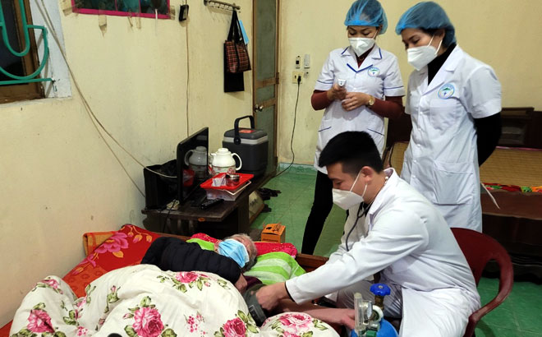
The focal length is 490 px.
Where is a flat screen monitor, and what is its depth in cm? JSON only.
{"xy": [192, 164], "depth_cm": 270.1}
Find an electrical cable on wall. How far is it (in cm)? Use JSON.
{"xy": [187, 81], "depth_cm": 298.1}
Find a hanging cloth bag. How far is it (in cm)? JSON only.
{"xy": [236, 48], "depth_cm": 345.6}
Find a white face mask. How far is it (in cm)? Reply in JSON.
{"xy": [347, 196], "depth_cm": 186.5}
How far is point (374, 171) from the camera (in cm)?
182.0
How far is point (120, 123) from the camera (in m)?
2.424
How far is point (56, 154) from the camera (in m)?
2.070
